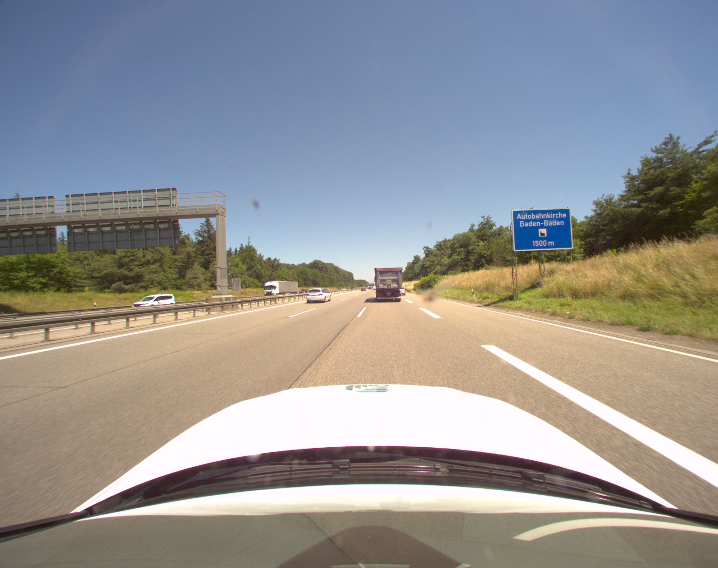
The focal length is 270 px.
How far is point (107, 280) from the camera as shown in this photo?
45431 mm

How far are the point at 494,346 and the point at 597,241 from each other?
46.7m

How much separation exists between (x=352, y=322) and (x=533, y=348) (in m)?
6.90

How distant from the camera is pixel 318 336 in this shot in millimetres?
8364

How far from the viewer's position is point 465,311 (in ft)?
51.7

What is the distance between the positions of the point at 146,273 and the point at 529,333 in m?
58.3

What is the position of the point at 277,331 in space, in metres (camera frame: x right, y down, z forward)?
(-3.12, 1.76, 9.69)

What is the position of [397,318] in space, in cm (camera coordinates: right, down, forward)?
(161, 169, 1284)

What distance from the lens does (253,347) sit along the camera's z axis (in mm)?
7165

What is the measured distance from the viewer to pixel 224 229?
2038cm

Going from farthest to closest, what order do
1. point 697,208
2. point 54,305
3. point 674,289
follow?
point 54,305 → point 697,208 → point 674,289

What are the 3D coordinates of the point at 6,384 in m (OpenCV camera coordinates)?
(-6.12, 1.72, 4.60)

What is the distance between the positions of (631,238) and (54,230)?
63.3 m

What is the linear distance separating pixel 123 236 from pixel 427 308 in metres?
24.2

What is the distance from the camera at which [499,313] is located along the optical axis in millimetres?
14054

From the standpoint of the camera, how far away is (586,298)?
1283cm

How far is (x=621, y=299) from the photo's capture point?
10951 millimetres

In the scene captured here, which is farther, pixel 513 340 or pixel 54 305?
pixel 54 305

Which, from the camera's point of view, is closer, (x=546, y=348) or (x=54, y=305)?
(x=546, y=348)

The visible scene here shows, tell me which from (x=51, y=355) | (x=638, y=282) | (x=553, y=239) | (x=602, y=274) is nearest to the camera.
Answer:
(x=51, y=355)

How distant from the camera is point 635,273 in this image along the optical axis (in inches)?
450

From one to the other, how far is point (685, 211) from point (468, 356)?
35.6 m

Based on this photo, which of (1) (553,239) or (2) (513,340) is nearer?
(2) (513,340)
